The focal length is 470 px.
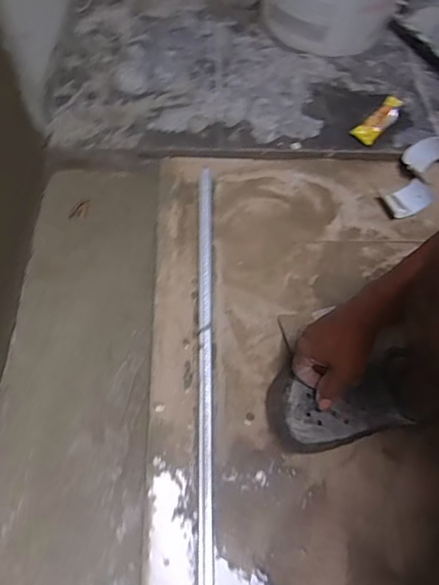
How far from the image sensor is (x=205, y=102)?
0.810m

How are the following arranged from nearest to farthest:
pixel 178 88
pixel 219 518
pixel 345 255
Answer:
pixel 219 518 < pixel 345 255 < pixel 178 88

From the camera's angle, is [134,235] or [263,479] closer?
[263,479]

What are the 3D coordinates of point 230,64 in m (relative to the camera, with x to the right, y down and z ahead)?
(0.021, -0.446, 0.863)

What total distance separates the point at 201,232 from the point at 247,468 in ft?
1.066

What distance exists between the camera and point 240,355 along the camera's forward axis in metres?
0.671

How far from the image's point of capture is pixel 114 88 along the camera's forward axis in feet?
2.673

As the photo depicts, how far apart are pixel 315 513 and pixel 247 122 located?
59.1 centimetres

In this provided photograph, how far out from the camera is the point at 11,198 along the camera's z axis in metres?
0.742

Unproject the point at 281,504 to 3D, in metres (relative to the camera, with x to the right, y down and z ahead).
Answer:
(0.072, 0.243, 0.611)

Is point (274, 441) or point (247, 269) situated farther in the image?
point (247, 269)

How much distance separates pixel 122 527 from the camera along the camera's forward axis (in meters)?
0.628

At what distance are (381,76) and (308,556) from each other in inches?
31.42

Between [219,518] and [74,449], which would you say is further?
[74,449]

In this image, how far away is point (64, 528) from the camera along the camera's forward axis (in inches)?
24.76

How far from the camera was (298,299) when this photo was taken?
70.9 cm

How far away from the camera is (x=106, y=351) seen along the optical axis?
70.3cm

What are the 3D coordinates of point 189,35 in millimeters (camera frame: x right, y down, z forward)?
(-62, -522, 885)

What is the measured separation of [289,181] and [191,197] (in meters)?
0.170

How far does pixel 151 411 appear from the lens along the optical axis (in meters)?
0.651

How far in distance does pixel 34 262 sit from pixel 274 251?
1.257ft

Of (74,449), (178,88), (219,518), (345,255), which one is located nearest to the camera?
(219,518)
